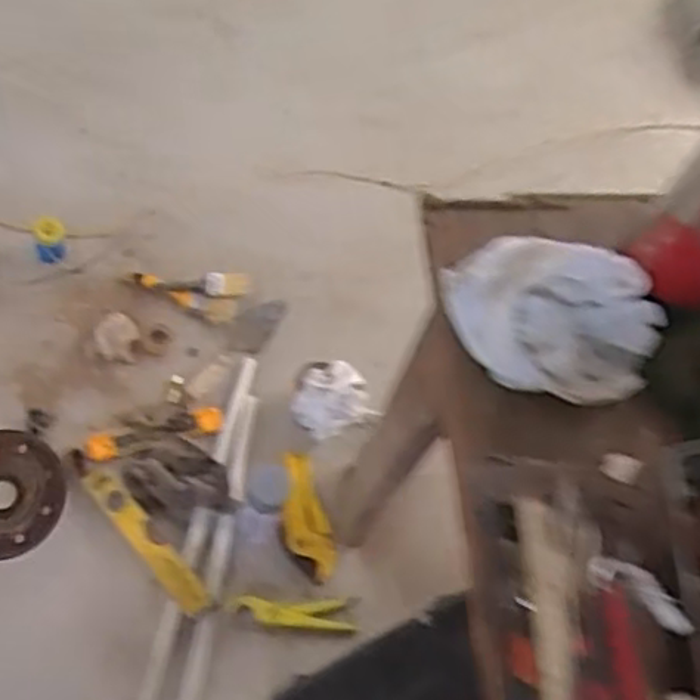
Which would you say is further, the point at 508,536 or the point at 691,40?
the point at 691,40

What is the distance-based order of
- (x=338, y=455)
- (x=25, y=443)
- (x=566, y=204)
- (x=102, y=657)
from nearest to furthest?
(x=25, y=443) < (x=566, y=204) < (x=102, y=657) < (x=338, y=455)

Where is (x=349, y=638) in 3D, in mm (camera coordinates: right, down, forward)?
(-4, 459, 1456)

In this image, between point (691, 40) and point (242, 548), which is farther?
point (691, 40)

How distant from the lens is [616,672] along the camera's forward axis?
1.980ft

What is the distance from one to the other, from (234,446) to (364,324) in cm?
39.2

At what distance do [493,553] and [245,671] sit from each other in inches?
32.31

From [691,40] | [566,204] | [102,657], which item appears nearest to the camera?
[566,204]

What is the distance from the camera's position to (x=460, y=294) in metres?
0.786

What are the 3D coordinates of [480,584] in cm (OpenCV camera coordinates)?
(9.9, 18.0, 71.3)

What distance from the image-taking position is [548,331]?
2.577 ft

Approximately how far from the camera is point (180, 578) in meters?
1.466

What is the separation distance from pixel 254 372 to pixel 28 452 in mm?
1115

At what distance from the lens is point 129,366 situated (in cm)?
170.2

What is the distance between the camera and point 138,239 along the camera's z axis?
1.891m

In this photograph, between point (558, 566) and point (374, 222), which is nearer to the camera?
point (558, 566)

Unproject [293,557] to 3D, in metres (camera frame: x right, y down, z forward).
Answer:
(-0.099, 0.352, 1.534)

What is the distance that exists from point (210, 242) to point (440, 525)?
0.825m

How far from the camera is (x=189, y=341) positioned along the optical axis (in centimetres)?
174.1

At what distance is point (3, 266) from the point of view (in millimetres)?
1845

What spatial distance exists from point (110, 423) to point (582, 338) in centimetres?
108.7

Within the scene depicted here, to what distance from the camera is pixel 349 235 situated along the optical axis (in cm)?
198.7

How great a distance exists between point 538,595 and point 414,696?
0.793 metres
